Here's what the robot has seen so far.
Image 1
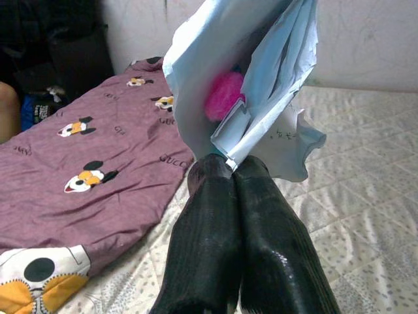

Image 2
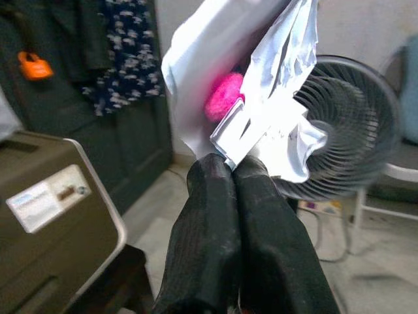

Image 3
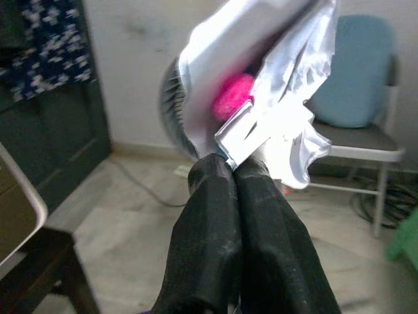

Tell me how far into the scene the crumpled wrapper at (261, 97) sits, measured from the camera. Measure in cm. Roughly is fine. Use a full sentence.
From where the picture was taken, the crumpled wrapper at (261, 97) is about 10 cm away.

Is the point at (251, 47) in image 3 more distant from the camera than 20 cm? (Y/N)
N

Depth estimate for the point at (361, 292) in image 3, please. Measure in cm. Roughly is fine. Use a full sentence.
Relative to the camera, the point at (361, 292) in image 3 sits at a depth of 88 cm.

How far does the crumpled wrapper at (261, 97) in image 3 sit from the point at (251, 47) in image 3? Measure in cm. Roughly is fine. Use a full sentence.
Taking depth into account, the point at (251, 47) in image 3 and the crumpled wrapper at (261, 97) in image 3 are 2 cm apart.

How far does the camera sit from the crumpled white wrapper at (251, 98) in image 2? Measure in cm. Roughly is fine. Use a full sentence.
The crumpled white wrapper at (251, 98) in image 2 sits 10 cm from the camera.

